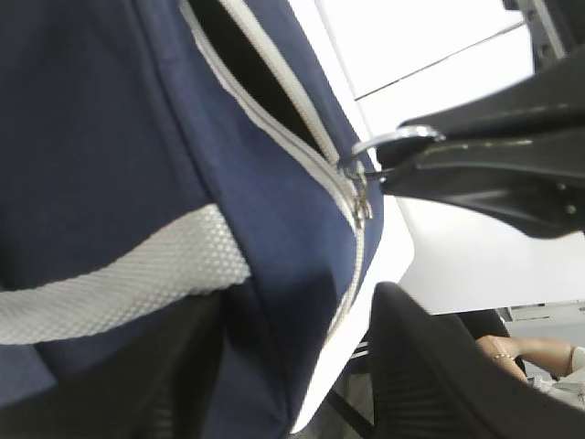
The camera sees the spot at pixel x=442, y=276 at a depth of 31 inches.
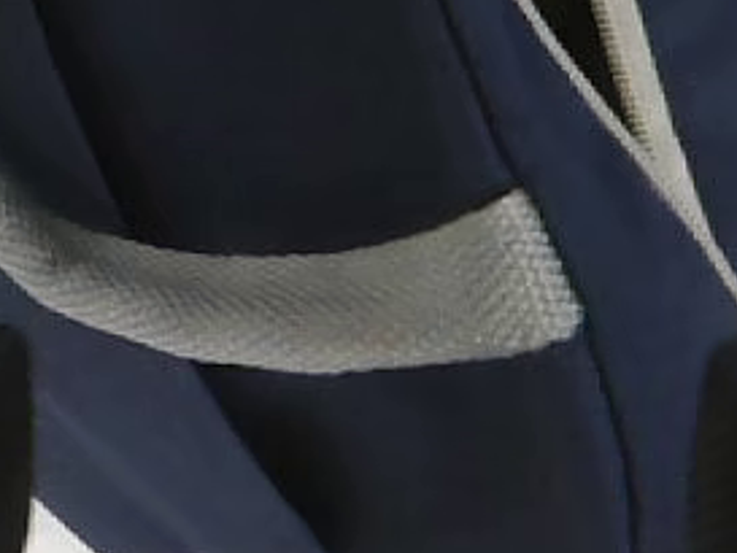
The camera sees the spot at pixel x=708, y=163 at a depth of 9 inches.
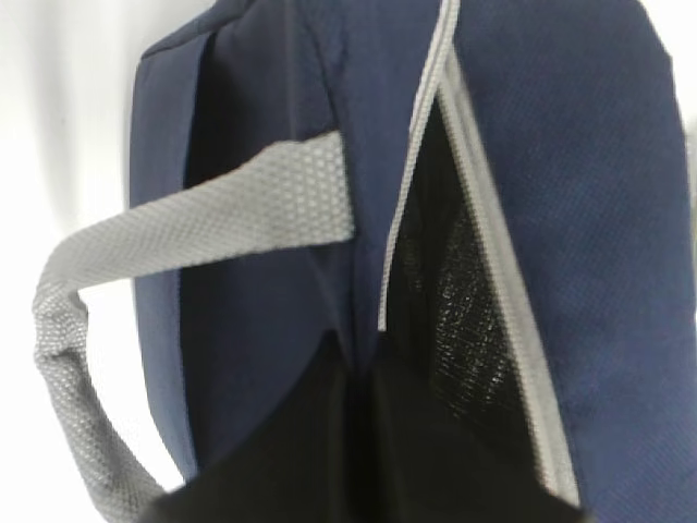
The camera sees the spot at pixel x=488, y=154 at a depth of 5 inches.
